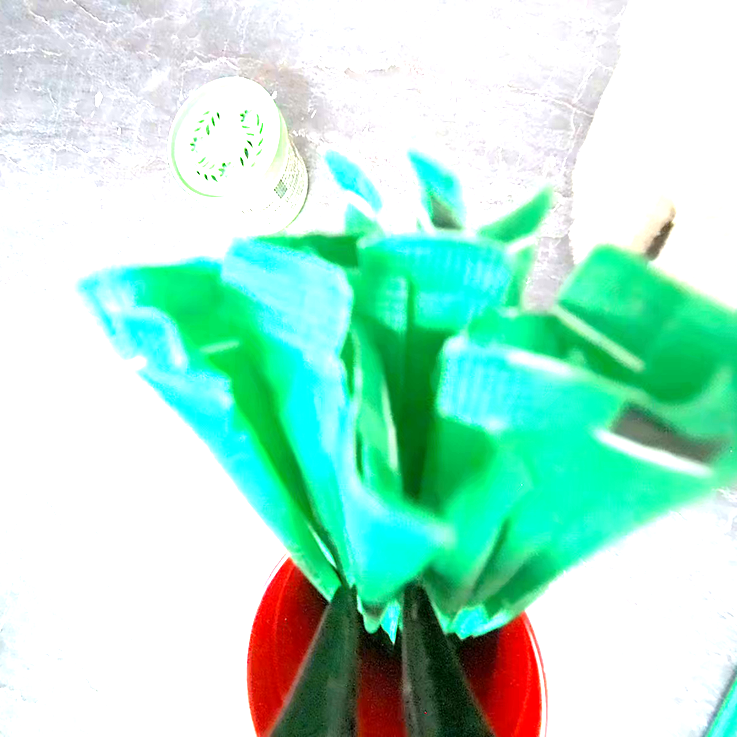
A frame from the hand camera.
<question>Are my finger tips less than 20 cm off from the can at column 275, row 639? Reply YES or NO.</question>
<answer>YES</answer>
